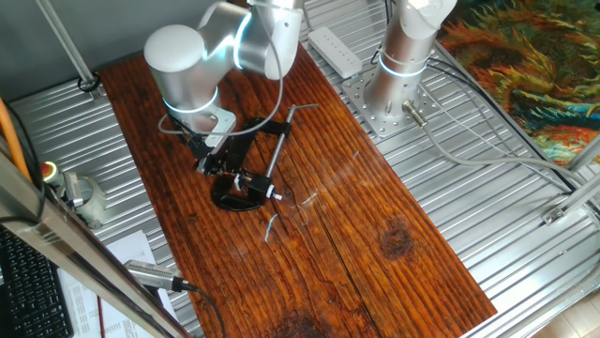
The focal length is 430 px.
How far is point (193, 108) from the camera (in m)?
0.769
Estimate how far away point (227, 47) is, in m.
0.732
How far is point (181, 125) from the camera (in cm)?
82.5
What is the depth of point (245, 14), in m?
0.750
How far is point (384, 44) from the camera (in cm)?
108.0
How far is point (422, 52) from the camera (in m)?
1.046
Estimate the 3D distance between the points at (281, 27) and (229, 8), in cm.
11.0
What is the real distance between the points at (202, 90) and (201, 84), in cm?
1.8
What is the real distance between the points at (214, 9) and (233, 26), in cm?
5.4
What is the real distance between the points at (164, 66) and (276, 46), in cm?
18.4
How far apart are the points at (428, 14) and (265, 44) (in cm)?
41.9
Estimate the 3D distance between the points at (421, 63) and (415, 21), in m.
0.154
